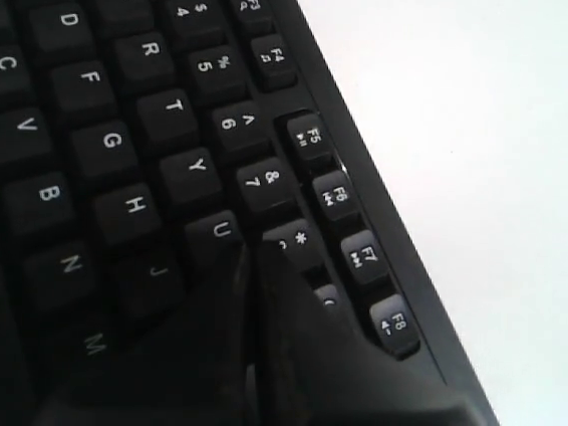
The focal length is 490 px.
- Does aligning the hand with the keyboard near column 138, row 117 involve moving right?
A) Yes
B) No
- B) No
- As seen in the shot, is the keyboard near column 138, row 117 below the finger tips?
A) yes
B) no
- B) no
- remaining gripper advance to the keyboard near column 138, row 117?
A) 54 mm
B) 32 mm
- B) 32 mm
